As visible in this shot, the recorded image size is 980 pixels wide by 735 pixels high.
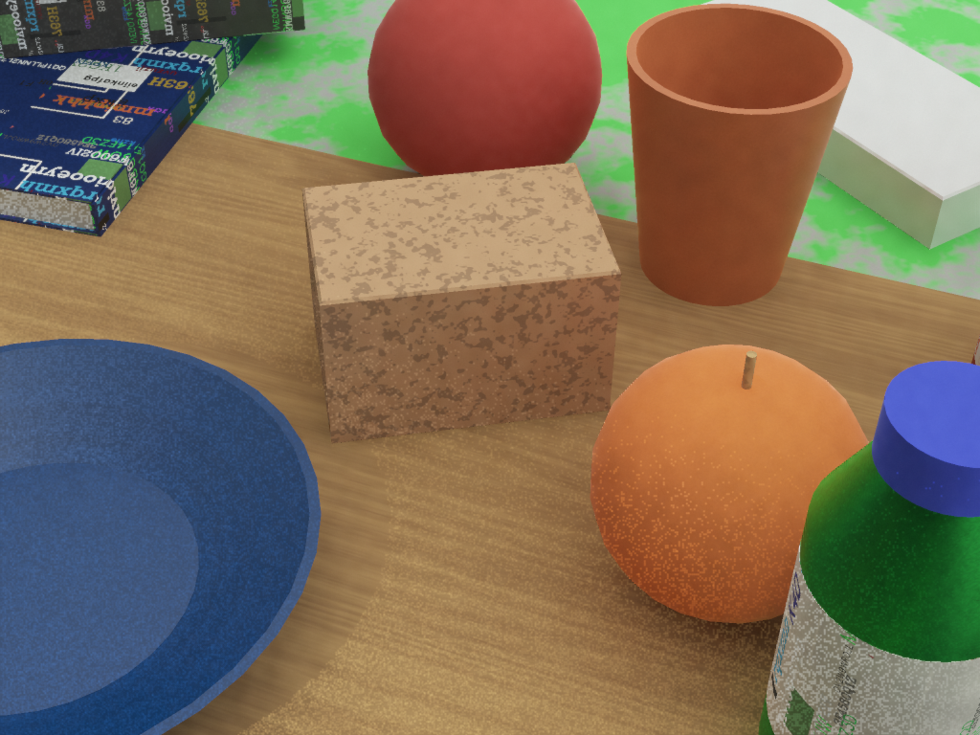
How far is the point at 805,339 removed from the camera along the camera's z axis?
461 mm

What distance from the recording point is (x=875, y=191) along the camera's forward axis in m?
0.51

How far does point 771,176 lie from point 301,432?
162 mm

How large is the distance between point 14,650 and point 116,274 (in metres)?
0.16

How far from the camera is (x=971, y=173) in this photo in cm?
49.7

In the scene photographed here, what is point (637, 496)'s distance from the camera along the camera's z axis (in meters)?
0.34

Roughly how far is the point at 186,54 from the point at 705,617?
13.11 inches

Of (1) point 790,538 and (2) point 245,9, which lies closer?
(1) point 790,538

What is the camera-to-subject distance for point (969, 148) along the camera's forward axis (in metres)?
0.51

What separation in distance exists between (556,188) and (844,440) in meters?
0.13

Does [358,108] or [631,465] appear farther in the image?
[358,108]

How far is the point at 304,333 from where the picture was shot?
460 millimetres

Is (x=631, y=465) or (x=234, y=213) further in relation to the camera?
(x=234, y=213)

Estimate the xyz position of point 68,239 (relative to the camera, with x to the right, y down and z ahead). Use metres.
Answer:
(-0.147, -0.045, 0.498)

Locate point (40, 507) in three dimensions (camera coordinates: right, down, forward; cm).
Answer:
(-12.5, 3.9, 39.6)

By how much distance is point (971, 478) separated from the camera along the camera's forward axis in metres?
0.26

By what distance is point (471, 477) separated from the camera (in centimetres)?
41.2
